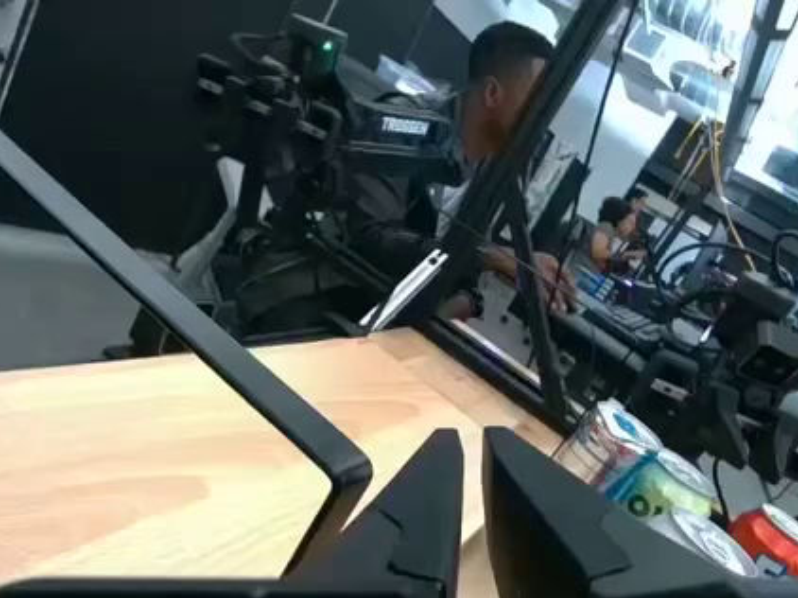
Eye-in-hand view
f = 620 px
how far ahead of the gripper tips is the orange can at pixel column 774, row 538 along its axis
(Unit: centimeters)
approximately 27.2 cm
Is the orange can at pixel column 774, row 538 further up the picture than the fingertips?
no
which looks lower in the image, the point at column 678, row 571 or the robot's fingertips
the point at column 678, row 571
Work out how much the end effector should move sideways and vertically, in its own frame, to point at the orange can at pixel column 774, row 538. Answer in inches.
9.8 in to the right / 9.1 in down
